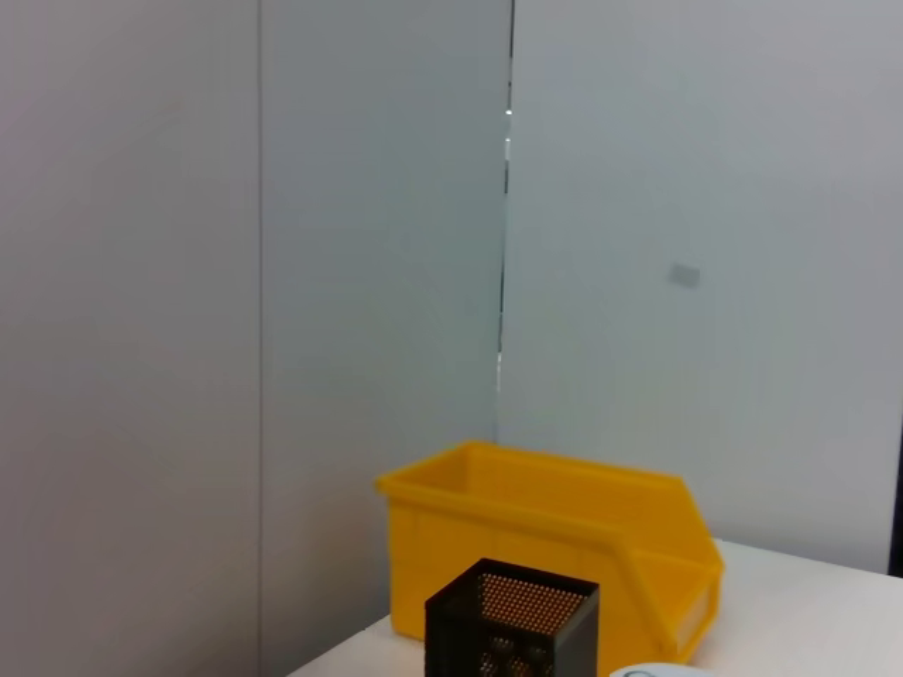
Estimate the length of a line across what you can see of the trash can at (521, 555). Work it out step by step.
Real span: about 23.7 cm
Edges: (388, 532), (720, 591)
Span in pixels = sqrt((720 - 388)^2 + (591 - 532)^2) = 337 px
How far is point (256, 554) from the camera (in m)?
0.60
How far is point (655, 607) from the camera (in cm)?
51.4
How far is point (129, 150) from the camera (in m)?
0.48
